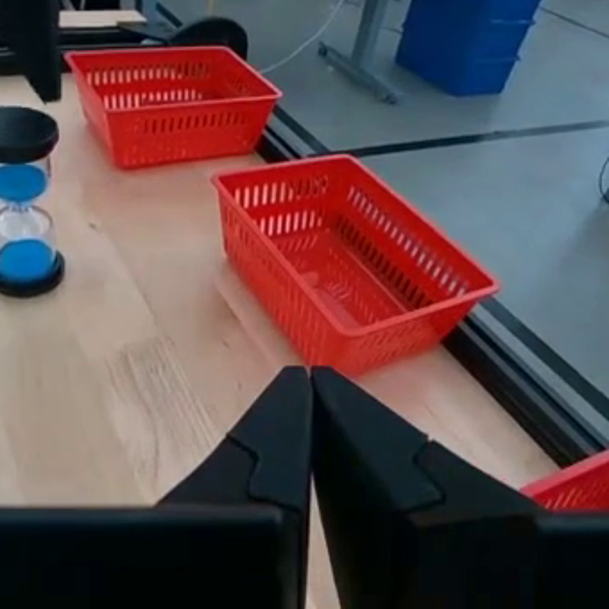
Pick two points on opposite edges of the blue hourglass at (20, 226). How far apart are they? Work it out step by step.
Actual span ≈ 10.5 cm
Edges: (15, 109), (23, 296)
Apparent span = √((23 - 15)² + (296 - 109)²) = 187 px
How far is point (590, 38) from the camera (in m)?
3.916
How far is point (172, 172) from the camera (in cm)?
46.5
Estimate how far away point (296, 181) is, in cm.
39.3
